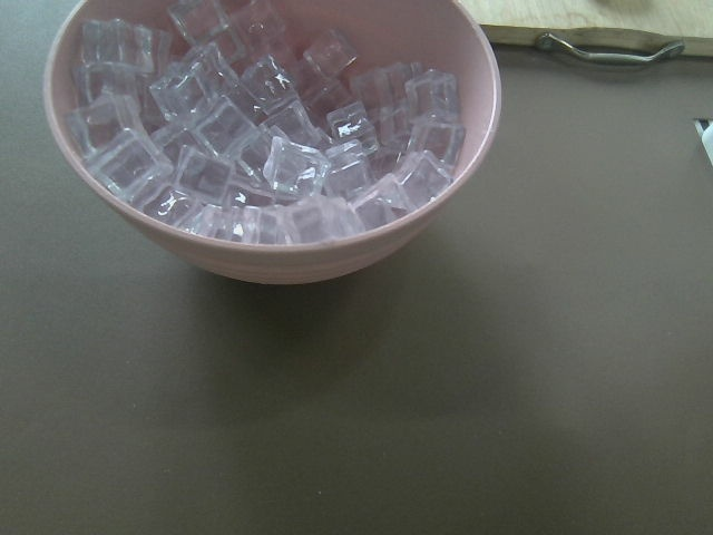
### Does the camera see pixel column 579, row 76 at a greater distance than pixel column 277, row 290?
yep

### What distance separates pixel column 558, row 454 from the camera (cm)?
25

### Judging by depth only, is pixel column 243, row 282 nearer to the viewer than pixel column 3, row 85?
yep

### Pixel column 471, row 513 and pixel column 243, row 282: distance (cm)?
16

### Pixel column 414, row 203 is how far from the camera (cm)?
22

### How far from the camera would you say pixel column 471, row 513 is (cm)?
23

